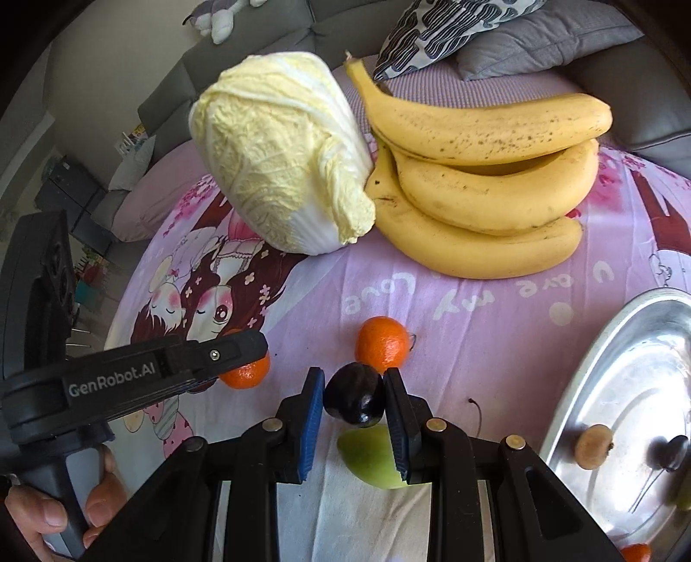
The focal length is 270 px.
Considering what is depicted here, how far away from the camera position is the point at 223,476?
6.4 centimetres

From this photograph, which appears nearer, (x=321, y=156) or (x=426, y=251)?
(x=321, y=156)

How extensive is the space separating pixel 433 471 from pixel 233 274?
27.4 centimetres

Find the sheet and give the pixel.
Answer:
(475, 311)

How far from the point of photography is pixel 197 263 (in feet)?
1.00

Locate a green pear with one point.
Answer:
(376, 458)

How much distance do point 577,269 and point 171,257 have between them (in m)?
0.50

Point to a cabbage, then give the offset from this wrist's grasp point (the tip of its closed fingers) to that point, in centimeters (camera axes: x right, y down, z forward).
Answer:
(281, 151), offset (-3.6, -11.4, -1.4)

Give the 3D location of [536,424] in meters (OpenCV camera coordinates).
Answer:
(0.111, 0.071, 0.118)

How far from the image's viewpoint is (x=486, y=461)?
0.07 m

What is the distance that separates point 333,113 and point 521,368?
185mm

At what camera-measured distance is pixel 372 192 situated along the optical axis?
17.1 centimetres

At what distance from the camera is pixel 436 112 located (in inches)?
4.48

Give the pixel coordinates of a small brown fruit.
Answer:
[594,440]

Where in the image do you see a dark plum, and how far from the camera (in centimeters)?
[355,401], 11.2 centimeters

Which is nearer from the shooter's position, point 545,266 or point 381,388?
point 381,388

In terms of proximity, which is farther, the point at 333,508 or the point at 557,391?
the point at 333,508

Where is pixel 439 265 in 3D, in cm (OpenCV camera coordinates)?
(6.1, -2.7, 17.4)

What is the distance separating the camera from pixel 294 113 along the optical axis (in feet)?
0.34

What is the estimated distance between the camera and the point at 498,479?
0.202 ft

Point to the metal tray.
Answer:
[605, 346]

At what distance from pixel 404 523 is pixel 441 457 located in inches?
4.26

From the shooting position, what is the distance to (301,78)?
9.6 cm
